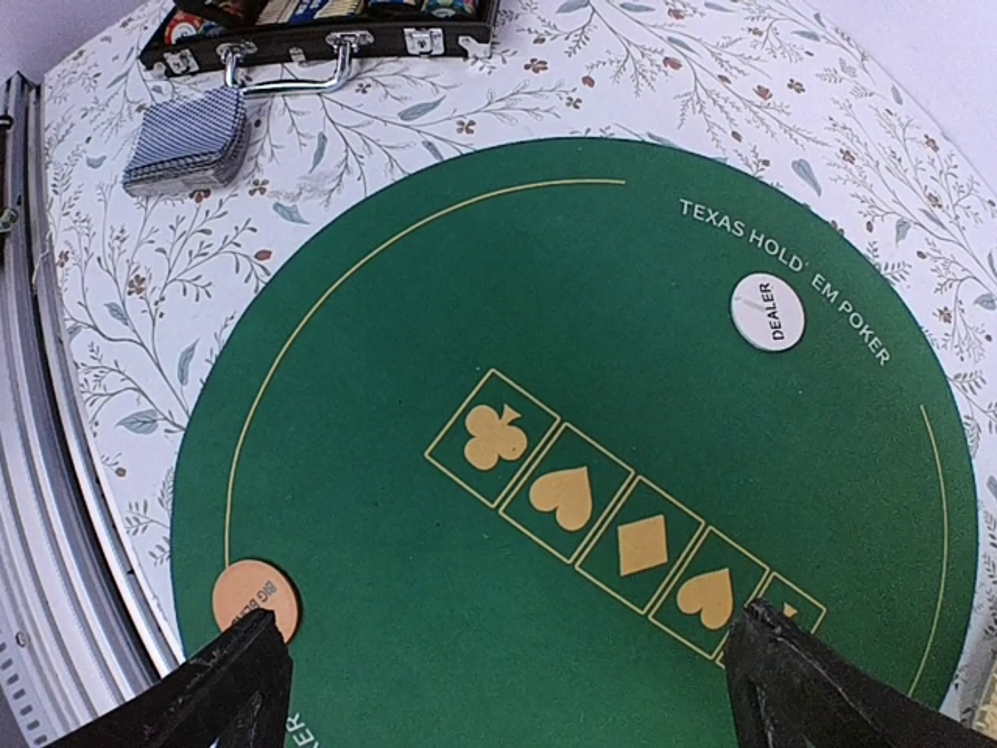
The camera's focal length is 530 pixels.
gripper left of the black case seen at (385,38)? -> no
From the camera's view, is my hand to the right of the orange disc? -> yes
Considering only the image's vertical axis, to reach the orange disc, which way does the black case seen at (385,38) need to move? -> down
